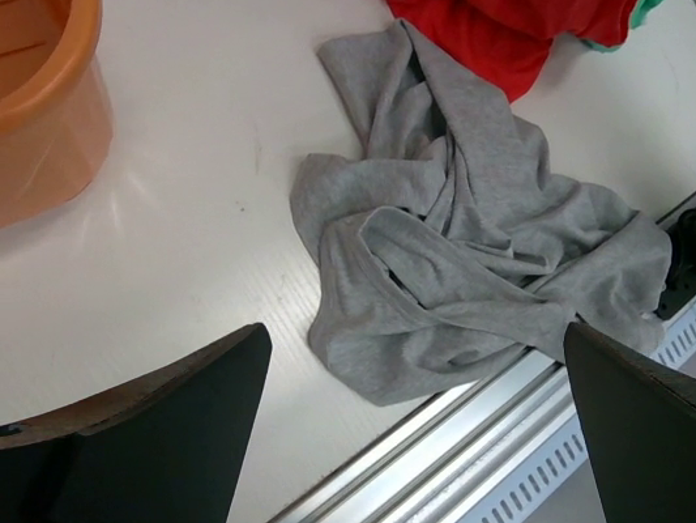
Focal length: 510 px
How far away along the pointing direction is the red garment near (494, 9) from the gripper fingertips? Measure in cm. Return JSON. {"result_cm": 38.1}
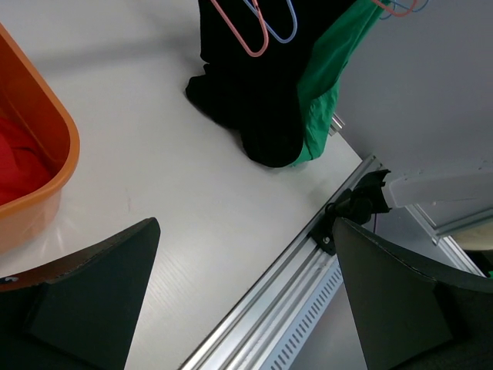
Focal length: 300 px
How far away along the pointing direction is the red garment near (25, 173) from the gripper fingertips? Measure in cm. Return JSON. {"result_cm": 15.4}
